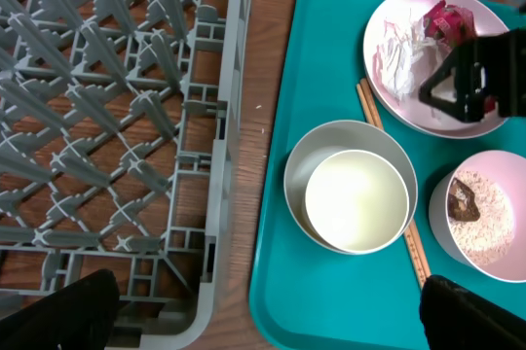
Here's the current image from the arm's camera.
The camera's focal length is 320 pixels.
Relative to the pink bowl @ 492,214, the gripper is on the left.
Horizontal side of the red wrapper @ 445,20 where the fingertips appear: left
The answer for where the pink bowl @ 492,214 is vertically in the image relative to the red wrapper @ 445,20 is down.
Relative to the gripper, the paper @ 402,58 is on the right.
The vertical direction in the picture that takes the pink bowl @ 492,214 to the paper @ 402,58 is up.
